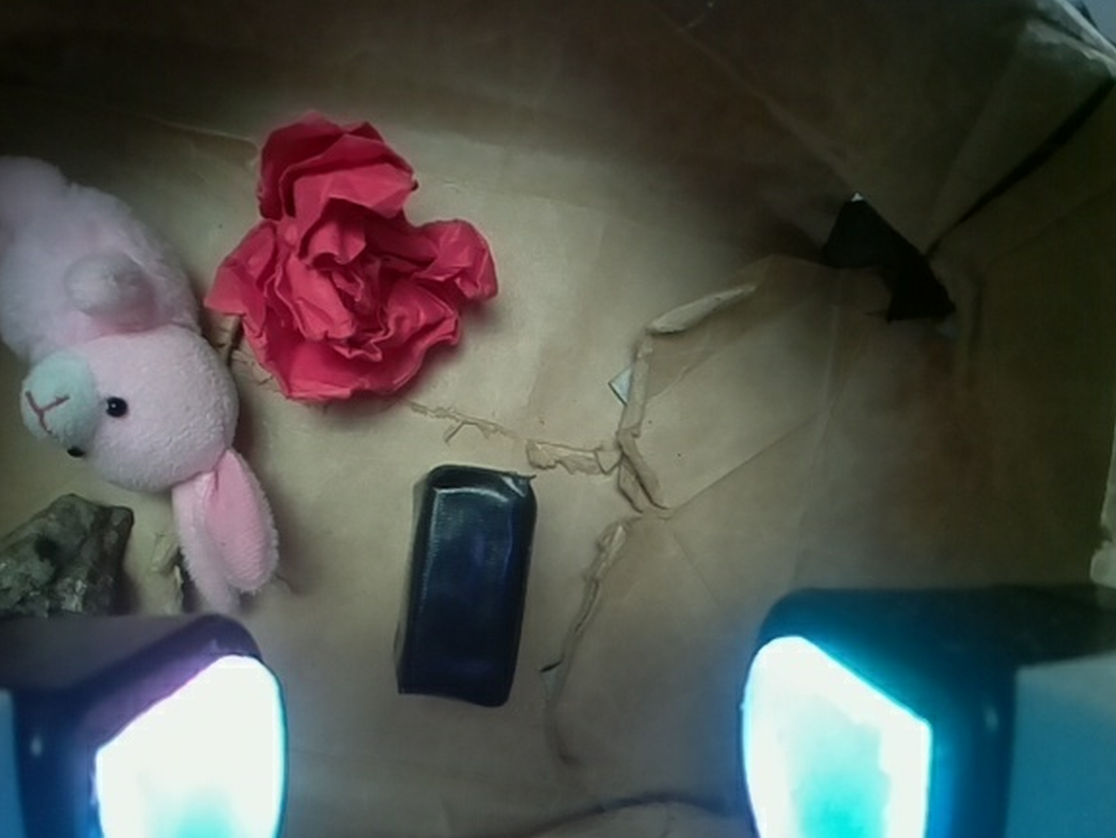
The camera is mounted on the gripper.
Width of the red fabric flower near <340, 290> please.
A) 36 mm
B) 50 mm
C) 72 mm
B) 50 mm

